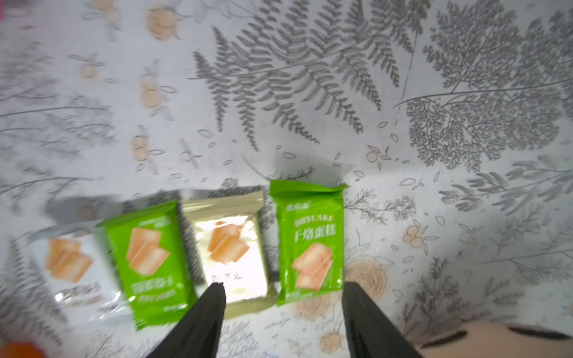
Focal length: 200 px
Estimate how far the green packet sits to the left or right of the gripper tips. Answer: 1.7 cm to the right
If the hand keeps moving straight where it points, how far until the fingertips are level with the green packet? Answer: ~4.0 cm
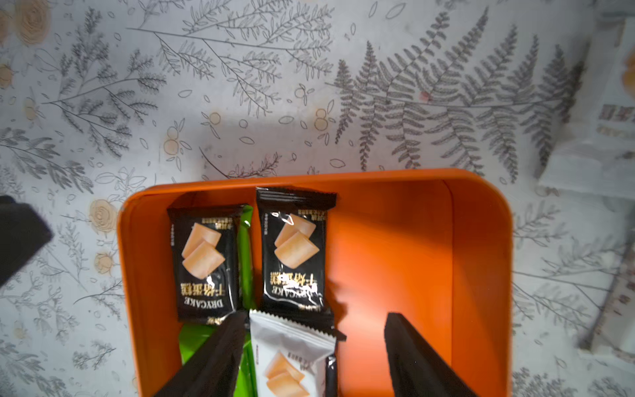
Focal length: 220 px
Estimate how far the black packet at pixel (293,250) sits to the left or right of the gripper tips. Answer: 1.4 cm to the left
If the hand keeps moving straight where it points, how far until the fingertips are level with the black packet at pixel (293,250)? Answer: ~5.0 cm
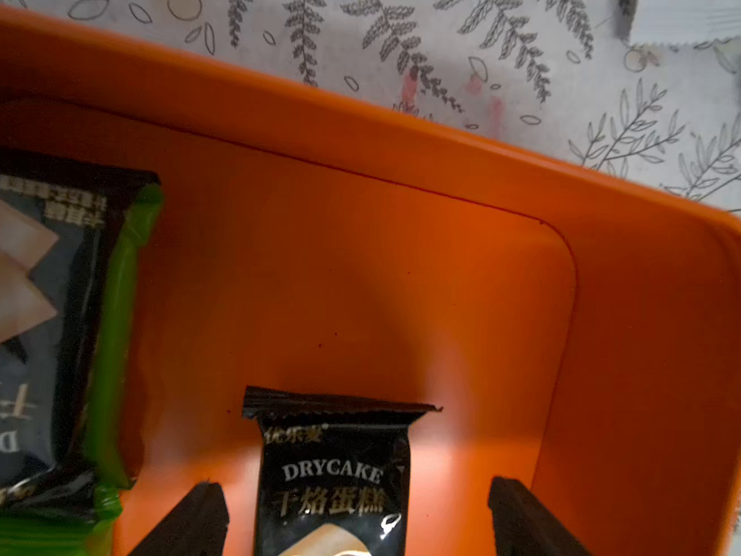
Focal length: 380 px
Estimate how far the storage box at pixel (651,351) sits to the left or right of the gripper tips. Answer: 7.3 cm to the right
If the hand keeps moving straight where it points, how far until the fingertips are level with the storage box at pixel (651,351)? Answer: ~1.4 cm
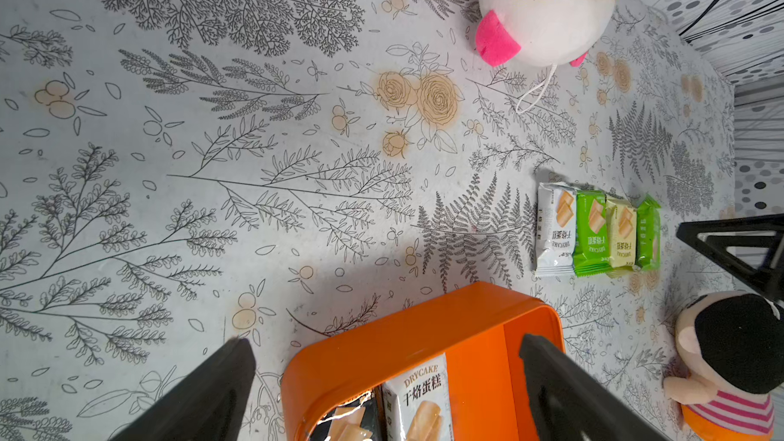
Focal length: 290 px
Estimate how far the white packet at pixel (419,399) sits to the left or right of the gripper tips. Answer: 2.4 cm to the right
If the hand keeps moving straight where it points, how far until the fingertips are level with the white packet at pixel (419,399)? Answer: ~4.3 cm
